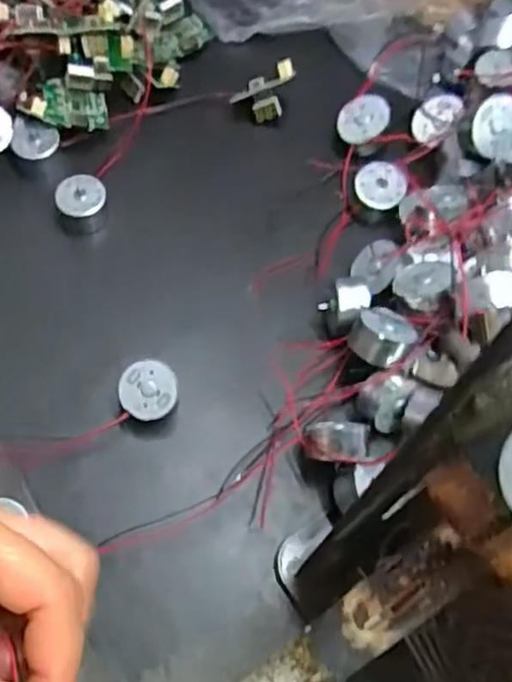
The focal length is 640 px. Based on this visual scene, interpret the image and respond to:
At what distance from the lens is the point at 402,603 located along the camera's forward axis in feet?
0.380

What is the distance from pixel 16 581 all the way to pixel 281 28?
0.322 m

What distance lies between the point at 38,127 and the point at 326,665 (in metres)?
0.288

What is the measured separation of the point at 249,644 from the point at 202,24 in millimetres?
319

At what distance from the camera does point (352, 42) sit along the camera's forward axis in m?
0.369

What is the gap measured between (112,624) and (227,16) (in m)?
0.323

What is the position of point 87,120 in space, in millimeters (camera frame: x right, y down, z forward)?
(-84, -106, 330)

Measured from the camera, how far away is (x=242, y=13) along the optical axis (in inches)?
15.03

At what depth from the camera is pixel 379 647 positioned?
0.383 ft

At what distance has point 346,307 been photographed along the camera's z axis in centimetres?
28.1

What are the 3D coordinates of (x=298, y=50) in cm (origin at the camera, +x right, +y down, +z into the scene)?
(1.9, -14.4, 36.3)

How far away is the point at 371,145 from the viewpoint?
33.6cm

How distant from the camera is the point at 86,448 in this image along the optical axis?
9.90 inches

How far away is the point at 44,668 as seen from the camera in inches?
6.14

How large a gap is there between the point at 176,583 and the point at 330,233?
17.9 cm

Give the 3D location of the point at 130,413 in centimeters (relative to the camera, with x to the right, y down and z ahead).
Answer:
(-5.1, 3.0, 25.3)

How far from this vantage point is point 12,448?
0.245 metres
